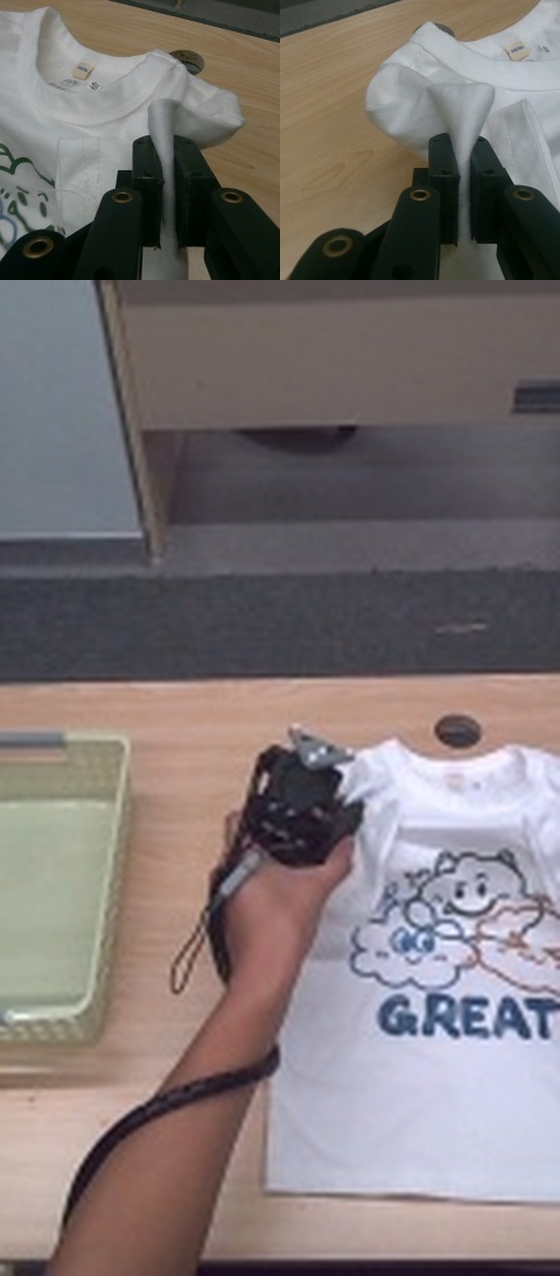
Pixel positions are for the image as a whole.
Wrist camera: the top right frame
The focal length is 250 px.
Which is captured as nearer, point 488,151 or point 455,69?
point 488,151

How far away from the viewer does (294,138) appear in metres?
0.22

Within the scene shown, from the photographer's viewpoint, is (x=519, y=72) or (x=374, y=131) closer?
(x=519, y=72)

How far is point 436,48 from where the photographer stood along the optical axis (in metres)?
0.13

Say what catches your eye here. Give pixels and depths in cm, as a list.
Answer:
- collar (557, 64): 12.9 cm

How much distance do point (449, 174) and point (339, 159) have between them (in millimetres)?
154

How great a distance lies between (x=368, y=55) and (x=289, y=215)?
0.18 metres

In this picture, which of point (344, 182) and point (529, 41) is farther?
point (344, 182)

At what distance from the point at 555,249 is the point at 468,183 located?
4.0cm

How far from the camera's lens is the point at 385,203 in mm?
193

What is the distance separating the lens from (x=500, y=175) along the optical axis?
0.07m

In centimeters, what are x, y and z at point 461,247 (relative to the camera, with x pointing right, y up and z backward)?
(1.3, -3.5, -8.1)

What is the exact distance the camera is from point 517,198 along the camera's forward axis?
2.63 inches

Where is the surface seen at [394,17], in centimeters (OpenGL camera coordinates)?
(-3.1, 15.3, -31.8)

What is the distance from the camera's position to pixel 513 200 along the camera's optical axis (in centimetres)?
6.7

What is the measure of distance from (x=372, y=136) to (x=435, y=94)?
0.14m

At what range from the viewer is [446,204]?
3.08 inches

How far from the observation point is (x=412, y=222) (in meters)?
0.06
